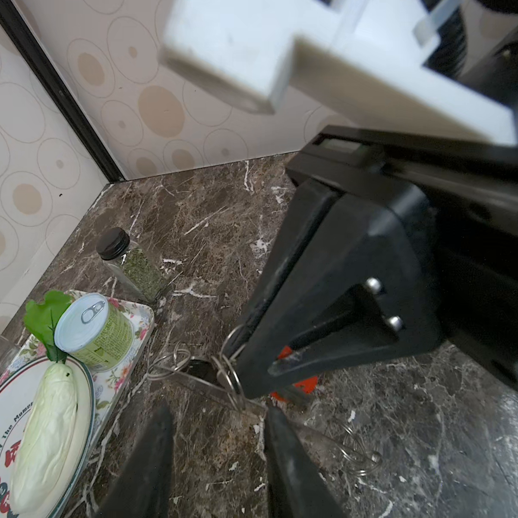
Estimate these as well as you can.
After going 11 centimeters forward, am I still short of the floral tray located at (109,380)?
Yep

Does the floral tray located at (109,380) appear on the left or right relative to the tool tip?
Left

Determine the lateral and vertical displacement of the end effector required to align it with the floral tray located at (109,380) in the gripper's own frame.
Left by 5.3 inches, then down by 8.1 inches

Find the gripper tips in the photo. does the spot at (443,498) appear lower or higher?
Lower

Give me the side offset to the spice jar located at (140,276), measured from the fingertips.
Left by 4.1 inches

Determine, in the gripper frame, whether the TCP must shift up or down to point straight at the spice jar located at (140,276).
Down

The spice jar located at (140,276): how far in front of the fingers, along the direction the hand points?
About 10.9 inches

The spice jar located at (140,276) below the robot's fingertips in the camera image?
Nope

